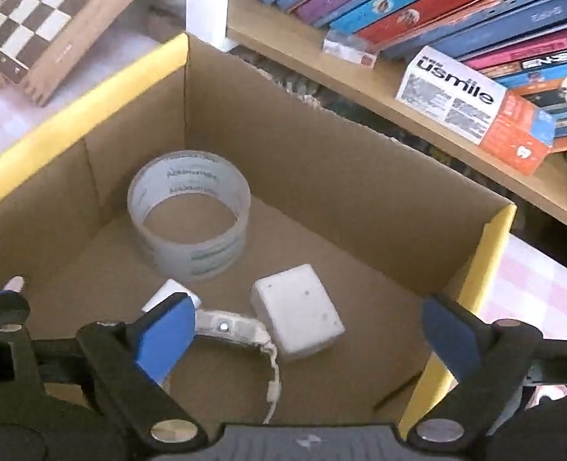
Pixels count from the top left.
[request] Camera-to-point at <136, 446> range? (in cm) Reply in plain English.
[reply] 5.5 centimetres or so.
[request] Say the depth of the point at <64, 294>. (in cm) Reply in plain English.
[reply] Its depth is about 28.7 centimetres.
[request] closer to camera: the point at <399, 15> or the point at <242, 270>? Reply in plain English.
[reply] It looks like the point at <242, 270> is nearer.
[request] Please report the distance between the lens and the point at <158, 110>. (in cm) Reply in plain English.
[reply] The depth is 30.0 centimetres.
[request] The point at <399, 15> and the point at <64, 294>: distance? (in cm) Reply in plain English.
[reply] 37.6 centimetres or so.
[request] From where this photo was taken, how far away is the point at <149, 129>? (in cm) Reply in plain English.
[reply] Depth: 30.4 centimetres.
